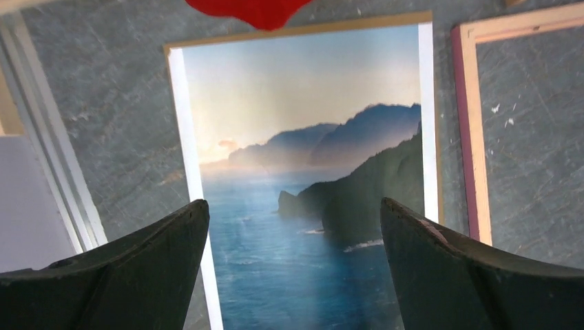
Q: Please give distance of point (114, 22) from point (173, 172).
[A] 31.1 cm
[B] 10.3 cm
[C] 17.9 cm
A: [C]
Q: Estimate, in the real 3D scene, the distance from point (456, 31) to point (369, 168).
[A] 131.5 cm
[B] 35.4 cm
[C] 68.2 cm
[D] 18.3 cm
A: [D]
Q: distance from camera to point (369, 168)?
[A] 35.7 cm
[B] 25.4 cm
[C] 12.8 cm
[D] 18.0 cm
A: [A]
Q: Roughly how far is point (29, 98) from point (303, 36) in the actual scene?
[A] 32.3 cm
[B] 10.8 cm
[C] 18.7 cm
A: [A]
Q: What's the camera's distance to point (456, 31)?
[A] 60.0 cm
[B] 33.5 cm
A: [B]
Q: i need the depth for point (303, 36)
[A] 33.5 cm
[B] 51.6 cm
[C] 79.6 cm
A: [A]
